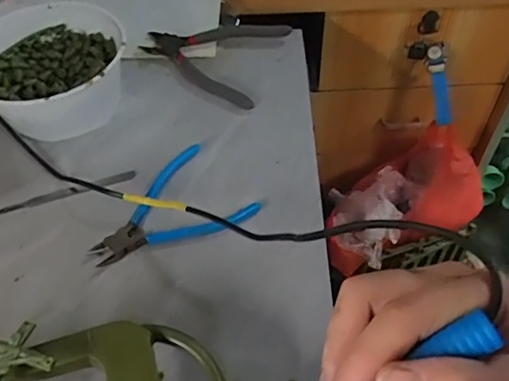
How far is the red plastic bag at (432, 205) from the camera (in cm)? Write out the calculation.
Edge pixels: (332, 265), (471, 156)
Physical size across the view: about 30.0 cm
Size in the image = sqrt((471 - 332)^2 + (265 - 156)^2) = 177 px
Focal length: about 520 px
Distance = focal length * physical size / size in the image = 520 * 30.0 / 177 = 88.1 cm
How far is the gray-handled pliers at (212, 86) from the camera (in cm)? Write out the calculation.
Edge pixels: (147, 33), (290, 33)
Physical size across the view: about 17.0 cm
Size in the image = 290 - 147 = 143 px
Distance = focal length * physical size / size in the image = 520 * 17.0 / 143 = 61.8 cm
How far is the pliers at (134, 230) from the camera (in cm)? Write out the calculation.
Edge pixels: (199, 144), (93, 255)
Physical size across the view: about 14.1 cm
Size in the image = sqrt((199 - 93)^2 + (255 - 144)^2) = 153 px
Distance = focal length * physical size / size in the image = 520 * 14.1 / 153 = 47.9 cm
